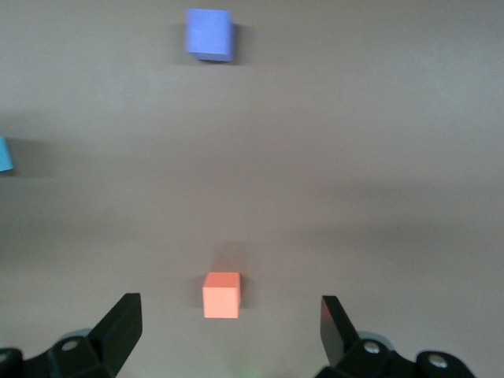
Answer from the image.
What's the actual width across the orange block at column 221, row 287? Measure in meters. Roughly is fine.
0.07 m

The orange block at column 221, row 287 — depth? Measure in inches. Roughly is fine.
22 in

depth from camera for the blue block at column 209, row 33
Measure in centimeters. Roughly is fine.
45 cm

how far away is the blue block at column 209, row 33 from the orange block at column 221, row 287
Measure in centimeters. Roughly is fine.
42 cm

